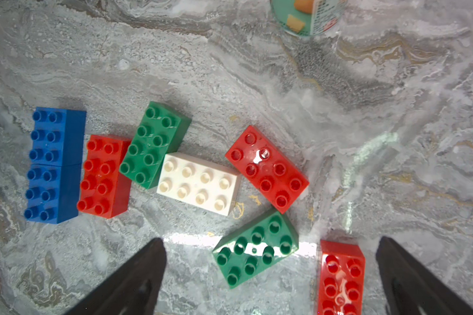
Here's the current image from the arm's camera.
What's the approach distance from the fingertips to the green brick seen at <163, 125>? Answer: 3.8 in more.
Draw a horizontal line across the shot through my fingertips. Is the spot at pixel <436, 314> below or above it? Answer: In the shot, the spot at pixel <436, 314> is below the fingertips.
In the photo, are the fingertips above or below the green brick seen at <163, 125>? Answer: The fingertips appear below the green brick seen at <163, 125> in the photo.
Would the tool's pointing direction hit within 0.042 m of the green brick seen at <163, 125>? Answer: No
